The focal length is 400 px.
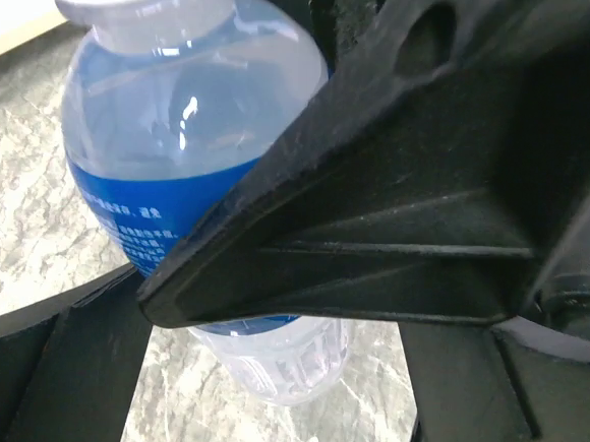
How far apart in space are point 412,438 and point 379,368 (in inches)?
2.23

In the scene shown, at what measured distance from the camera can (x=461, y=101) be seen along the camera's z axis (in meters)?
0.048

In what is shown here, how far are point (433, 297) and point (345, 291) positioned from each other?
0.67 inches

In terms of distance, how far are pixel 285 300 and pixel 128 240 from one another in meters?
0.035

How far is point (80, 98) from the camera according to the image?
70mm

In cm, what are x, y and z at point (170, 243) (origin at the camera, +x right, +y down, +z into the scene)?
(-2.5, 0.4, 7.9)

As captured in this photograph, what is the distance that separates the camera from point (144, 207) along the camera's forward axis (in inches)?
2.88

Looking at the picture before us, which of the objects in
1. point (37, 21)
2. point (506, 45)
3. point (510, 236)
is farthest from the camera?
point (37, 21)

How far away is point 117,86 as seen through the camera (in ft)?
0.220

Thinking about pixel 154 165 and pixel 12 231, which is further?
pixel 12 231

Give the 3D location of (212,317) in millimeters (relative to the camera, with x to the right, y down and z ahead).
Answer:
(-18, 21, 85)

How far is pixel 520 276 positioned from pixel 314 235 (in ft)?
0.122

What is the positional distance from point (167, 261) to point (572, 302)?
0.269 m

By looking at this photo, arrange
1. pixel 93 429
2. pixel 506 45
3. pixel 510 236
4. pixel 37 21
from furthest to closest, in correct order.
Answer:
1. pixel 37 21
2. pixel 93 429
3. pixel 510 236
4. pixel 506 45

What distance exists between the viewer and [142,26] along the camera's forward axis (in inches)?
2.38

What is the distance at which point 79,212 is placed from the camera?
0.299 meters

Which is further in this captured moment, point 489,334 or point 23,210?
point 23,210

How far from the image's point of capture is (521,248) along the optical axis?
2.61 inches

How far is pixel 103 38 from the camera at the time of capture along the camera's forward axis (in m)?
0.064

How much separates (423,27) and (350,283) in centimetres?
5.0

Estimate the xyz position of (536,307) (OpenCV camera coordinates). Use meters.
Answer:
(0.177, 0.063, 0.291)

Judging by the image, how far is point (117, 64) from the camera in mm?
66

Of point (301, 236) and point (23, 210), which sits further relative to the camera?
point (23, 210)
